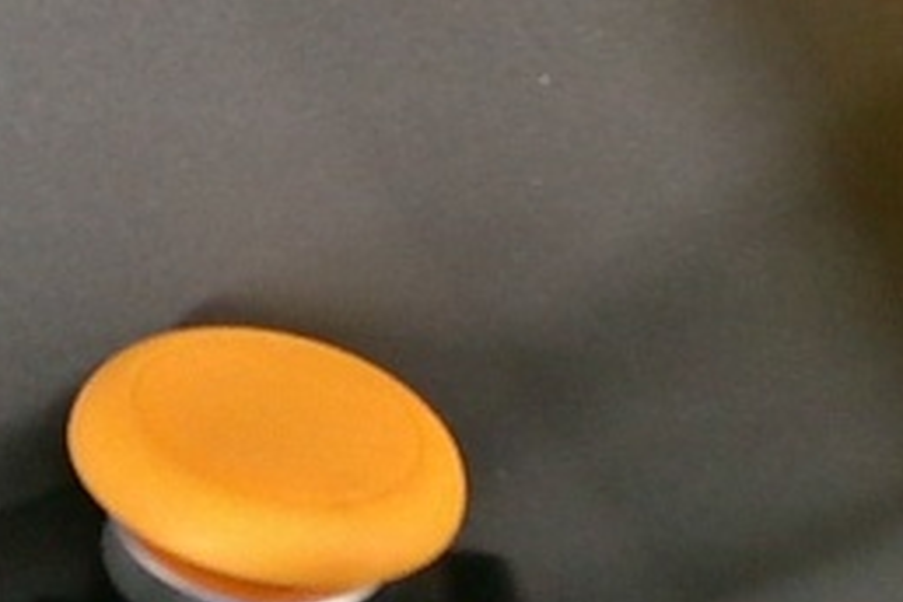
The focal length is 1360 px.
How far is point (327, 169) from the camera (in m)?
0.14
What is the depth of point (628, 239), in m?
0.15
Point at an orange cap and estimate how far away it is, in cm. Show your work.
Position in the image: (267, 456)
Edges: (73, 449), (461, 471)
Span in the image = sqrt((461 - 73)^2 + (471 - 449)^2) = 389 px
Actual span: about 3.7 cm
Depth = focal length * actual span / span in the image = 1360 * 3.7 / 389 = 12.9 cm
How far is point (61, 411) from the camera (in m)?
0.15
